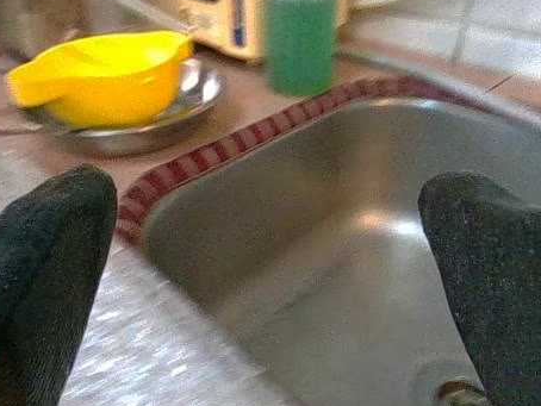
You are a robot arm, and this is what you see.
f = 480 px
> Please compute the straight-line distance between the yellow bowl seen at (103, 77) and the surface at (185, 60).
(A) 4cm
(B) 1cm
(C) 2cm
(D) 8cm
D
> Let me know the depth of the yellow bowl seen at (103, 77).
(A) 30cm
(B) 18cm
A
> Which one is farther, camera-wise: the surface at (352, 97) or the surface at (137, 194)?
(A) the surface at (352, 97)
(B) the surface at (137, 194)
A
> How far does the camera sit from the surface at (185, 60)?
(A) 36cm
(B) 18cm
A
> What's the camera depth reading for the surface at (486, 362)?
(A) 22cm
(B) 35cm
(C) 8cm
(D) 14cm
C
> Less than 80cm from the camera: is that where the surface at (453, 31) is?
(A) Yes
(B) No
A
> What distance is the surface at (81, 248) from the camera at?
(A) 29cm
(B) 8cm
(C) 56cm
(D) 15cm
B
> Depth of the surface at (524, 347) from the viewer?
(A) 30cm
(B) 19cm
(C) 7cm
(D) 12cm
C
